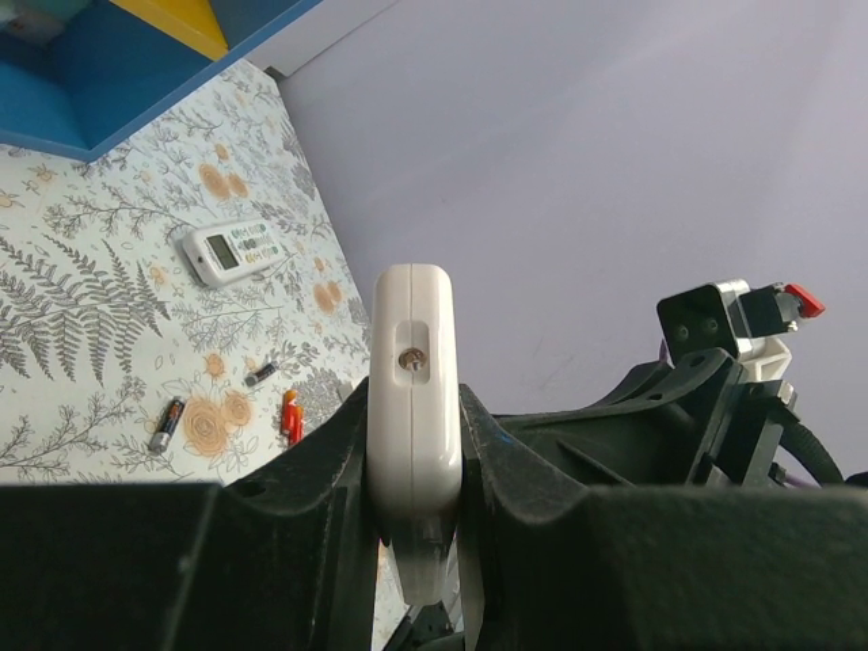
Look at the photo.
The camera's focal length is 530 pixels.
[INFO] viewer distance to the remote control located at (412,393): 9.2 centimeters.
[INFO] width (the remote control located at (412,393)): 1.6 centimeters.
